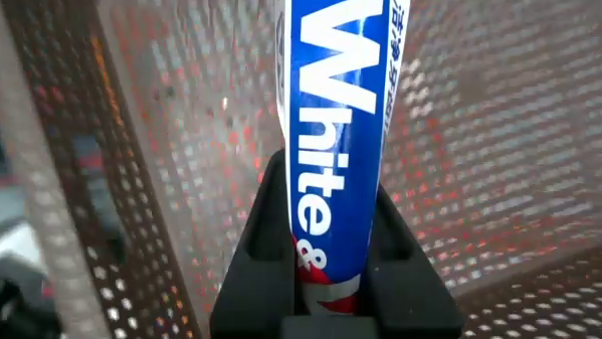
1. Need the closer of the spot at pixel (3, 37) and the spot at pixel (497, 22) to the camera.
spot at pixel (3, 37)
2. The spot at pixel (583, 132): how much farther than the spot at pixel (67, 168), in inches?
4.1
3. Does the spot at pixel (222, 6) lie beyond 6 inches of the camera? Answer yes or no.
yes
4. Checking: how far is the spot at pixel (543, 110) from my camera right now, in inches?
10.4
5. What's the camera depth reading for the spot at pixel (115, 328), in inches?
6.3
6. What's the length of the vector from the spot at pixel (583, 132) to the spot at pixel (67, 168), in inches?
14.1
